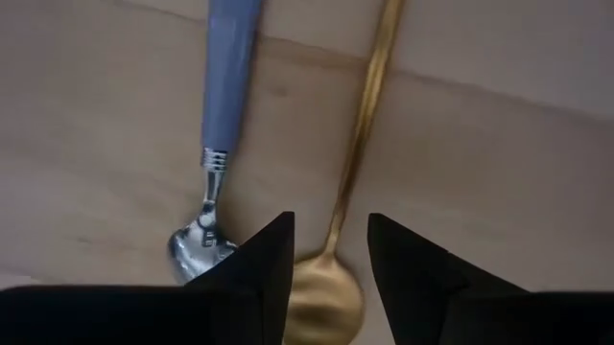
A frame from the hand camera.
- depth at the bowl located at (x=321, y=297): 13.4 cm
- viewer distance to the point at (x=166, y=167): 13.3 cm
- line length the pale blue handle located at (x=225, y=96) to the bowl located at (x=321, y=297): 9.2 cm
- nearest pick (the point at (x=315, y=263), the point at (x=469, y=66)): the point at (x=469, y=66)
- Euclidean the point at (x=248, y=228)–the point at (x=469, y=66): 10.6 cm
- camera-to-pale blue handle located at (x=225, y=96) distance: 11.3 cm
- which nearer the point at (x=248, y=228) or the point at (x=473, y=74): the point at (x=473, y=74)
